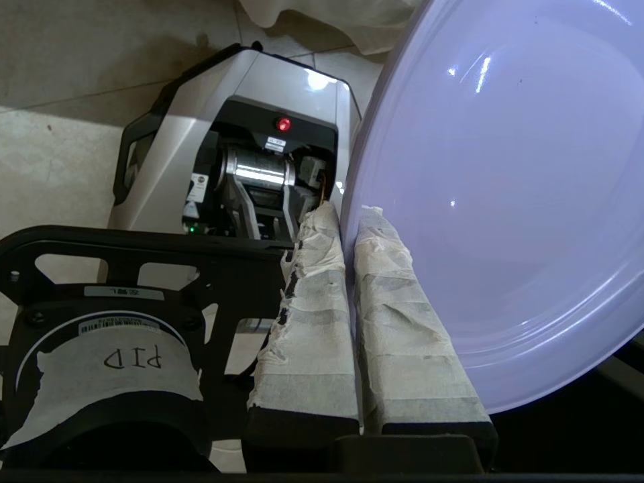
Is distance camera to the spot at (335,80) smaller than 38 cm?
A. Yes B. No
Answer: B
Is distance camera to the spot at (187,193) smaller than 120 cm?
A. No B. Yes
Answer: B
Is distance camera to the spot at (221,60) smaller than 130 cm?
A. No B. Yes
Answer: B
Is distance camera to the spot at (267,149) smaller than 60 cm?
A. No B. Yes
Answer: A
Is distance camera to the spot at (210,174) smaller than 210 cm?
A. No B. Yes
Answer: B
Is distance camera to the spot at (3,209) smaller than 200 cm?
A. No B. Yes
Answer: B
